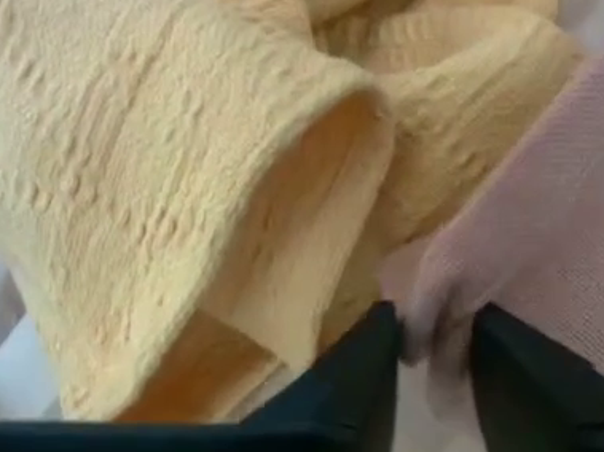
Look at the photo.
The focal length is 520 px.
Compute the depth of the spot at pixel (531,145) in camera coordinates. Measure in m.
Roughly 0.102 m.
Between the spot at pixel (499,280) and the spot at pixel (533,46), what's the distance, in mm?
My estimate is 84 mm.
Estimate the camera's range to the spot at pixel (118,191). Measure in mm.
Approximately 140 mm.
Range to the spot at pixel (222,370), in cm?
That's 17.6 cm.
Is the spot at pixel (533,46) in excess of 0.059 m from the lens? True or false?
true
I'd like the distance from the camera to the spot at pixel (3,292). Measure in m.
Maybe 0.256 m.
